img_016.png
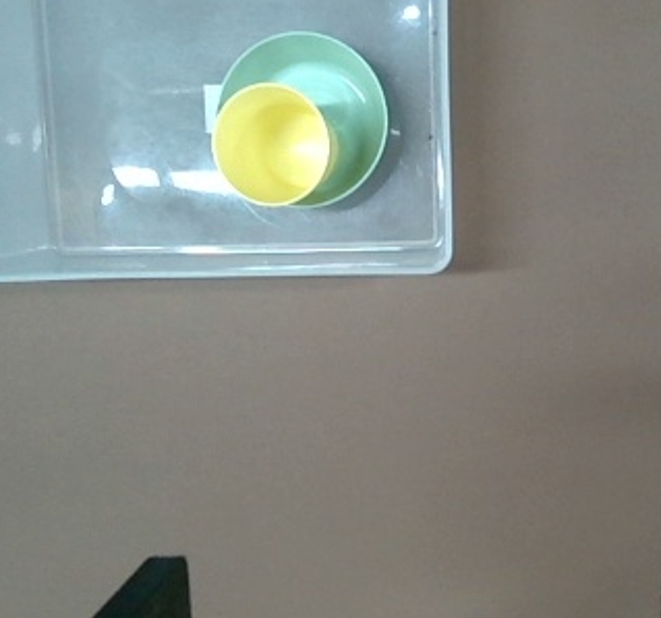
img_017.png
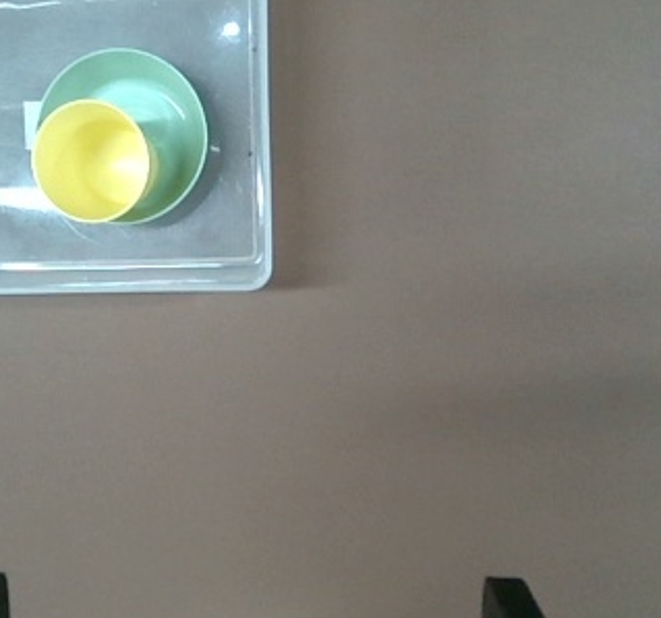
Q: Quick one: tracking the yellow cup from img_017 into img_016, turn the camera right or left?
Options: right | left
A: right
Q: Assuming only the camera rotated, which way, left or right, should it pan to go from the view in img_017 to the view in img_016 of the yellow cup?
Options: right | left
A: left
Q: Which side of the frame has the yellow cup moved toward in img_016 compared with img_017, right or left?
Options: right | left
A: right
